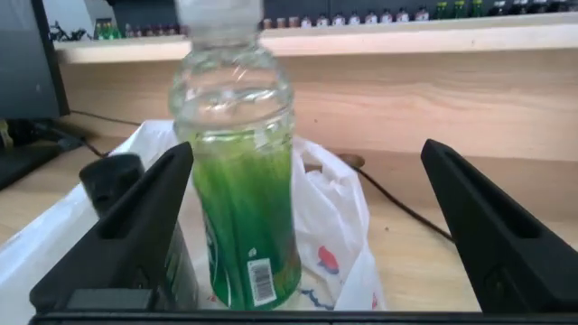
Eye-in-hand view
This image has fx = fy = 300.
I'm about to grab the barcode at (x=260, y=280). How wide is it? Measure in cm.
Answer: 1.6 cm
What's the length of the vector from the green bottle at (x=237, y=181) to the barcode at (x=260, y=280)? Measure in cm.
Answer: 8.0 cm
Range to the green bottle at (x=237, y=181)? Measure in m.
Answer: 0.172 m
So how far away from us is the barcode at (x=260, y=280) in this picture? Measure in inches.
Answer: 8.1 in
